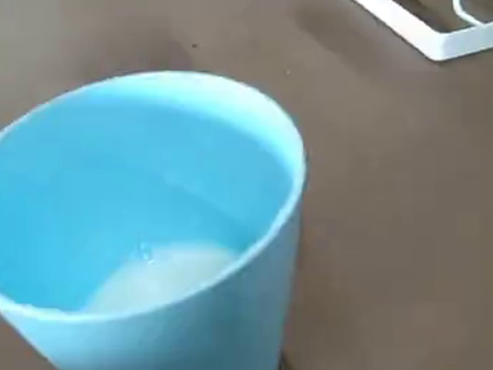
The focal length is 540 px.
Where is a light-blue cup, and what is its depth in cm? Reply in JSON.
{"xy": [136, 173], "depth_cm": 15.8}
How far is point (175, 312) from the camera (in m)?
0.096
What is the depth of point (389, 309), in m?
0.179
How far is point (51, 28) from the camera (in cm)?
37.5
